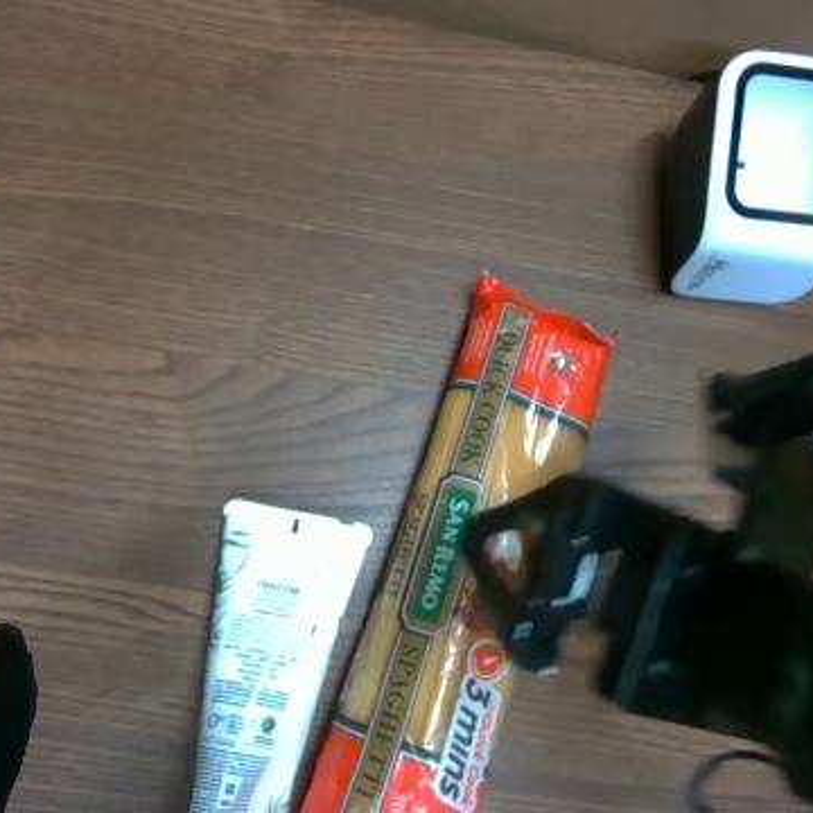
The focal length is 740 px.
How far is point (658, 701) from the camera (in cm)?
22.4
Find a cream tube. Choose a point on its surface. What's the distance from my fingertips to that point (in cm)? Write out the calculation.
Where the fingertips would meet: at (401, 668), depth ≈ 9.5 cm
Cream tube: at (292, 554), depth ≈ 36.9 cm
Forward = object depth - fingertip depth = 36.9 - 9.5 = 27.4 cm
Right of the fingertips ≈ -5.8 cm
Down from the fingertips ≈ 4.0 cm
Distance = √(forward² + right² + down²) = √(27.4² + (-5.8)² + 4.0²) = 28.3 cm
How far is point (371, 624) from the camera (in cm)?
36.0
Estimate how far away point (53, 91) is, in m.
0.435
